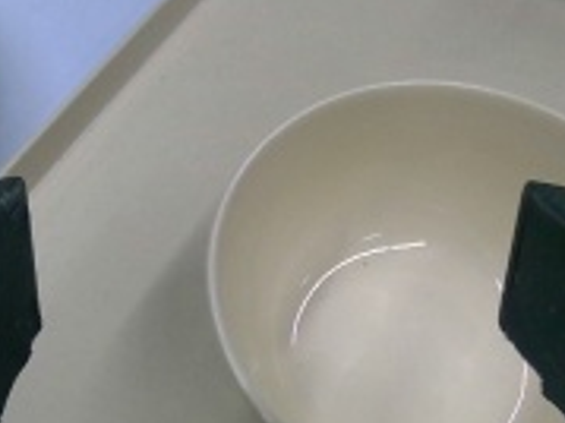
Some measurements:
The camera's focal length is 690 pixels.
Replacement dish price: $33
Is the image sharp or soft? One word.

Soft

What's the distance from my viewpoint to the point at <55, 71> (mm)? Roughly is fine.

282

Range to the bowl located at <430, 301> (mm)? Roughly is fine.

232

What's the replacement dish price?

$33

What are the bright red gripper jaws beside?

The jaws are black, beside a bowl.

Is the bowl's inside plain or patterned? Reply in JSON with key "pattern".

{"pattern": "plain"}

